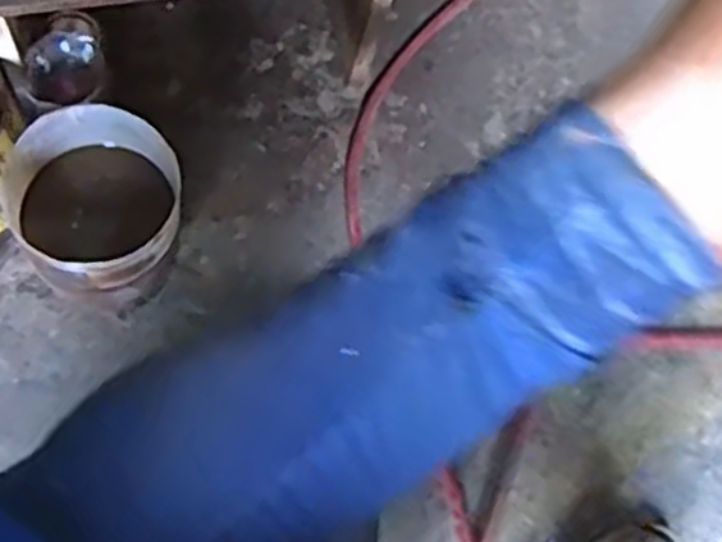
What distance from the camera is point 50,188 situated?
2.782 feet

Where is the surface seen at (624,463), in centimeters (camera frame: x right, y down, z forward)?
(23.6, 17.8, 93.7)

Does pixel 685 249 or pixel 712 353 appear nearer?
pixel 685 249

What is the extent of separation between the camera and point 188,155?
0.946 meters

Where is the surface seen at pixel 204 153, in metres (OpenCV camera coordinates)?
(-0.165, -0.123, 0.953)

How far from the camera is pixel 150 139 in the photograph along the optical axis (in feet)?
2.644

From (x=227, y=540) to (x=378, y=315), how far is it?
96 mm

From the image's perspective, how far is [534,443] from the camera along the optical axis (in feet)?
3.001

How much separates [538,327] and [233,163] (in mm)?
723

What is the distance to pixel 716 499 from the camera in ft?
3.085

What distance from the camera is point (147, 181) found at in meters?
0.854

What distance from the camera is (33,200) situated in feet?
2.759

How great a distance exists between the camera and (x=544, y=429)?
3.015 feet

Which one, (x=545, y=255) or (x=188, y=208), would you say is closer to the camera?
(x=545, y=255)

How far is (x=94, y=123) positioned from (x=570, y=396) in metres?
0.513

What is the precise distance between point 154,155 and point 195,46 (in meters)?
0.239

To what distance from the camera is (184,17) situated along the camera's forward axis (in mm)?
1005

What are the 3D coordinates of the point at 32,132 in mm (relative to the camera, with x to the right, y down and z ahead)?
(-296, -125, 795)

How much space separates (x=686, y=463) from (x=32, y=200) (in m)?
0.662

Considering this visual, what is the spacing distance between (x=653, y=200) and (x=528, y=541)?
0.709 meters
